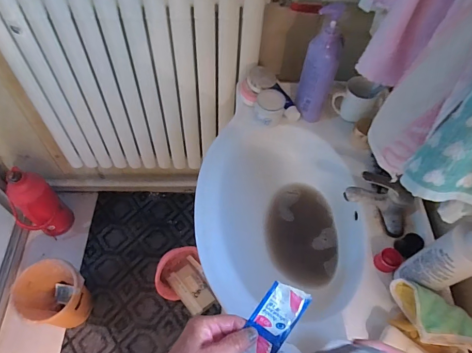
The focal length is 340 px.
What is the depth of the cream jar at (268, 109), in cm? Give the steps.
Opposite edges: (270, 88), (270, 125)
True size ≈ 9.8 cm
Apparent size = 125 - 88 = 37 px
Distance from the camera = focal length * true size / apparent size = 340 * 9.8 / 37 = 90.1 cm
